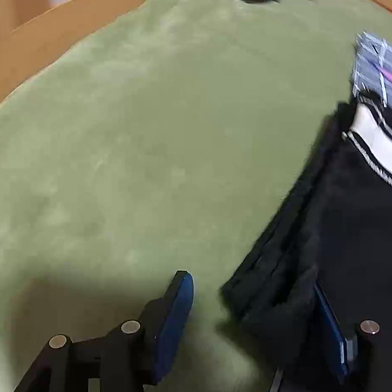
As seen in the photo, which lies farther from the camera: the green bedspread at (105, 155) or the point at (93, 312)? The green bedspread at (105, 155).
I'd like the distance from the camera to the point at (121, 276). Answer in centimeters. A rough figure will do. 12 cm.
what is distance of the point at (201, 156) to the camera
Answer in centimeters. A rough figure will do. 16 cm.
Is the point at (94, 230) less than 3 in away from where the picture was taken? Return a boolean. False
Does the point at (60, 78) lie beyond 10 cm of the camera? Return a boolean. True
